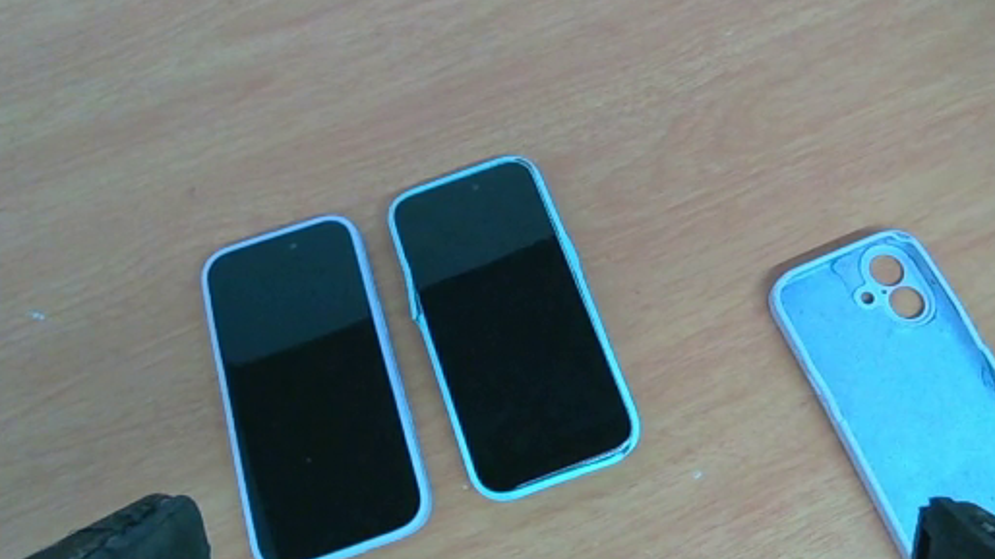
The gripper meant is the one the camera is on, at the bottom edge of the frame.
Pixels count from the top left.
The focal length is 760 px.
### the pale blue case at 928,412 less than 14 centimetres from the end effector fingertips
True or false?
false

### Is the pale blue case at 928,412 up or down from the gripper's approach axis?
down

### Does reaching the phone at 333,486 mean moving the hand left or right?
left

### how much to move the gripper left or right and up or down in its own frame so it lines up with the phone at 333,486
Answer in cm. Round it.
left: 10 centimetres, then down: 15 centimetres

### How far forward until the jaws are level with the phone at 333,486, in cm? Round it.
17 centimetres

